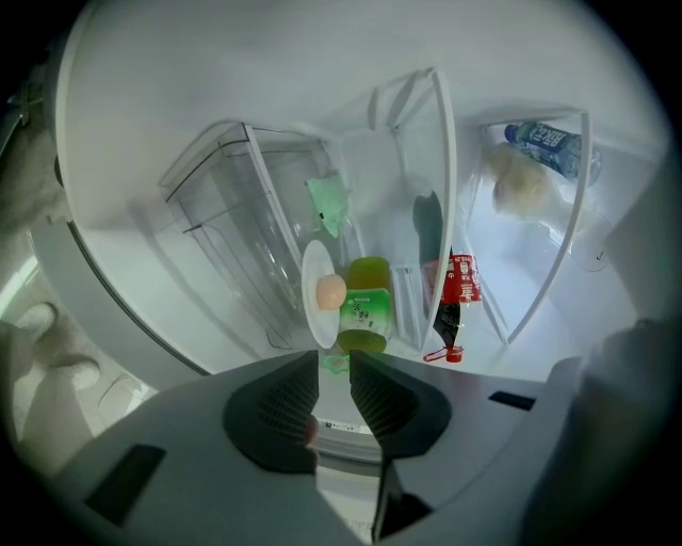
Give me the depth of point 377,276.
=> 0.371 m
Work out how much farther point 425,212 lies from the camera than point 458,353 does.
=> 0.055 m
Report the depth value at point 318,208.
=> 0.250 m
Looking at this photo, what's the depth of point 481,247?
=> 0.401 m
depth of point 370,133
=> 0.284 m
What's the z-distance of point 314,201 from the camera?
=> 0.243 m
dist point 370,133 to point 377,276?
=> 0.327 m
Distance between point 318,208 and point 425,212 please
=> 0.207 m
